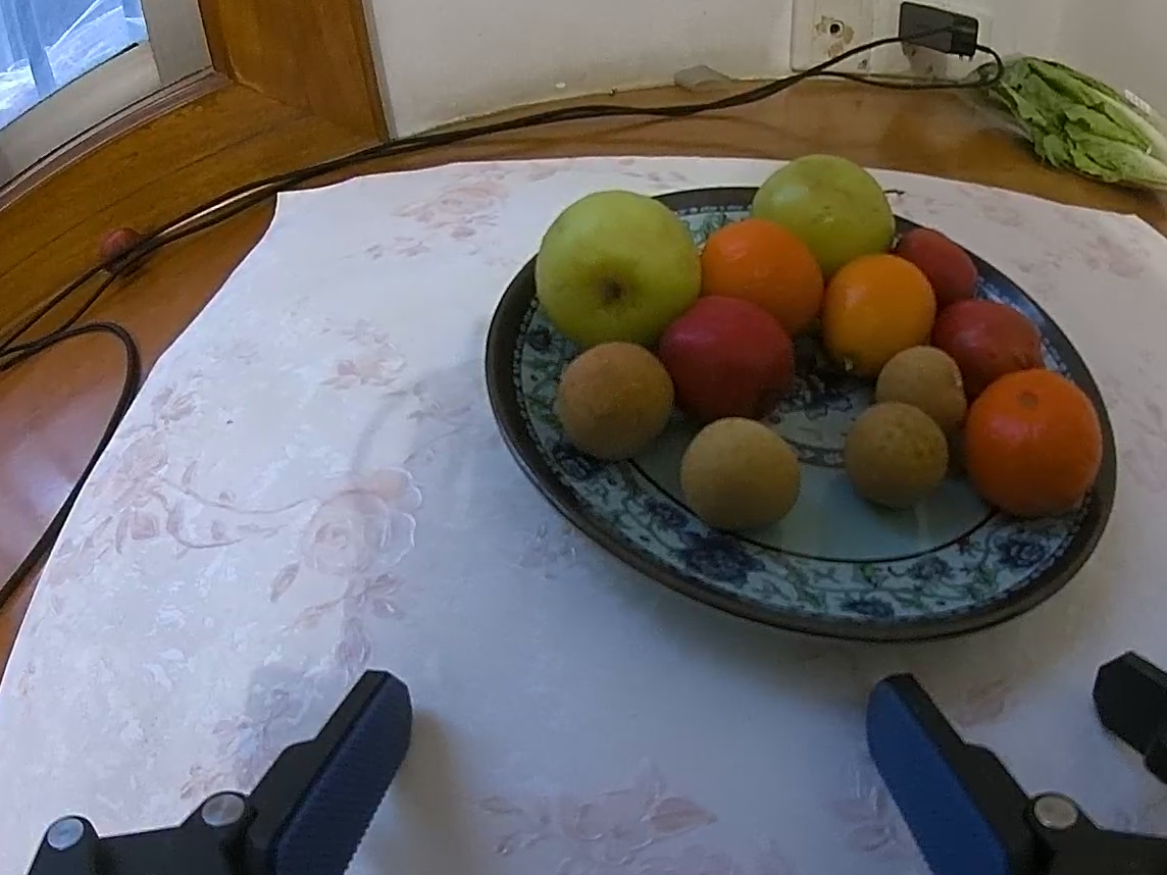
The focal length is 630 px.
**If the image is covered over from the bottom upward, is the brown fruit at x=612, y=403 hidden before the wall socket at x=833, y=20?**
yes

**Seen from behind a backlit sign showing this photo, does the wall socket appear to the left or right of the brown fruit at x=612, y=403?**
left

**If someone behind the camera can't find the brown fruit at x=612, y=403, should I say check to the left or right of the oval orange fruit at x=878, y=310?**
left

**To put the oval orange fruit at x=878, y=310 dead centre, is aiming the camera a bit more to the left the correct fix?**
no

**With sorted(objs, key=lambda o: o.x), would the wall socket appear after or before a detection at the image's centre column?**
after

